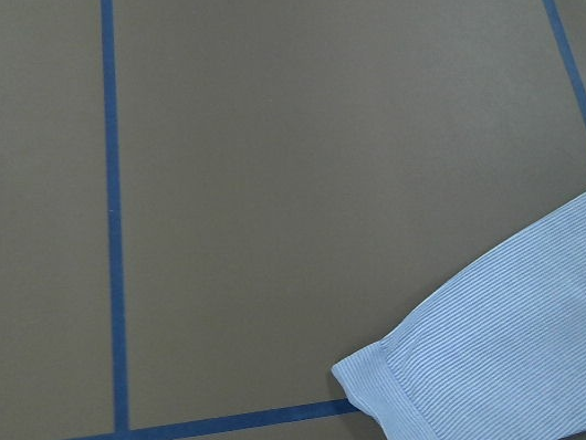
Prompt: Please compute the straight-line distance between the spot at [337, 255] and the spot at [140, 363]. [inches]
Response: 6.2

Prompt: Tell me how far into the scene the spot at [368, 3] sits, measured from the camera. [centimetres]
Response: 45.8

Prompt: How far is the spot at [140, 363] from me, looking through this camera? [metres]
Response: 0.343

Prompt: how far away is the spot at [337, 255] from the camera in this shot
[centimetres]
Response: 38.1

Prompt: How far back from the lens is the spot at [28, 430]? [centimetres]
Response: 32.2

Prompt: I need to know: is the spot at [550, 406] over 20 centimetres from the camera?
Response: Yes

